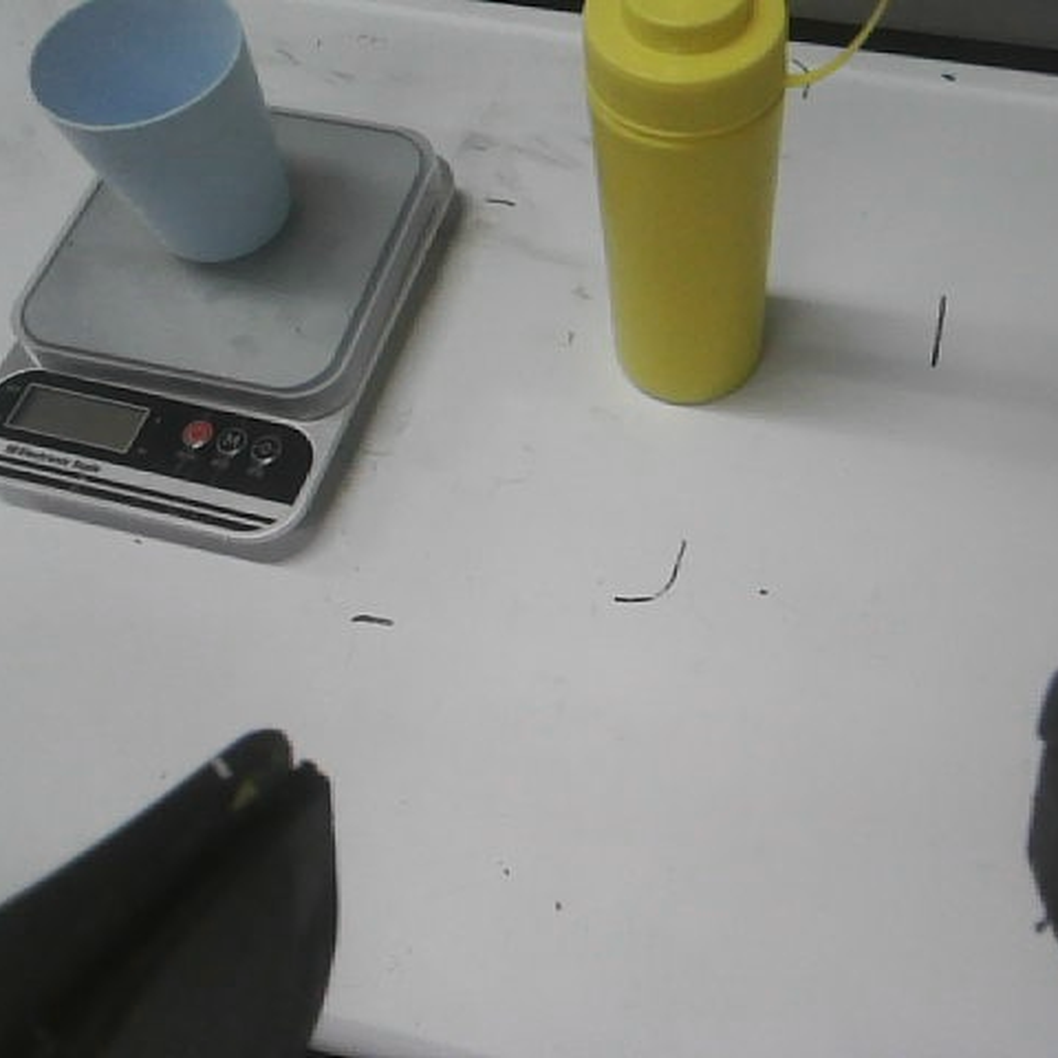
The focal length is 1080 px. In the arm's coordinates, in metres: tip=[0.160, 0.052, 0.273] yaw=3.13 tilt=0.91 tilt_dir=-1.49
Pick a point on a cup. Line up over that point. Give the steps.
Cup: at (146, 82)
Going straight down, the gripper lands at: (777, 1036)
Offset right in the picture ≈ -0.205 m
Offset up in the picture ≈ 0.319 m
Picture right, in the arm's axes = (cos(yaw), sin(yaw)) = (cos(3.13), sin(3.13)) = (-1.000, 0.012)
Picture up, in the arm's axes = (-sin(yaw), cos(yaw)) = (-0.012, -1.000)
Move = offset right × picture right + offset up × picture up = -0.205 × (-1.000, 0.012) + 0.319 × (-0.012, -1.000) = (0.201, -0.321) m
Goal = tip + move = (0.160, 0.052) + (0.201, -0.321) = (0.361, -0.269) m
Length of the move = √(0.201² + (-0.321)²) = 0.379 m
Lined up already (within 0.02 m)? 0.379 ≥ 0.02, so no
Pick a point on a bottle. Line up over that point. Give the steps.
Bottle: at (686, 76)
Going straight down, the gripper lands at: (777, 1036)
Offset right in the picture ≈ 0.000 m
Offset up in the picture ≈ 0.224 m
Picture right, in the arm's axes = (cos(yaw), sin(yaw)) = (cos(3.13), sin(3.13)) = (-1.000, 0.012)
Picture up, in the arm's axes = (-sin(yaw), cos(yaw)) = (-0.012, -1.000)
Move = offset right × picture right + offset up × picture up = 0.000 × (-1.000, 0.012) + 0.224 × (-0.012, -1.000) = (-0.003, -0.224) m
Goal = tip + move = (0.160, 0.052) + (-0.003, -0.224) = (0.157, -0.172) m
Length of the move = √((-0.003)² + (-0.224)²) = 0.224 m
Lined up already (within 0.02 m)? 0.224 ≥ 0.02, so no
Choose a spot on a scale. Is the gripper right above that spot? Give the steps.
Scale: at (170, 397)
Going straight down, the gripper lands at: (777, 1036)
Offset right in the picture ≈ -0.219 m
Offset up in the picture ≈ 0.231 m
Picture right, in the arm's axes = (cos(yaw), sin(yaw)) = (cos(3.13), sin(3.13)) = (-1.000, 0.012)
Picture up, in the arm's axes = (-sin(yaw), cos(yaw)) = (-0.012, -1.000)
Move = offset right × picture right + offset up × picture up = -0.219 × (-1.000, 0.012) + 0.231 × (-0.012, -1.000) = (0.216, -0.234) m
Goal = tip + move = (0.160, 0.052) + (0.216, -0.234) = (0.376, -0.182) m
Length of the move = √(0.216² + (-0.234)²) = 0.318 m
Lined up (within 0.02 m)? 0.318 ≥ 0.02, so no
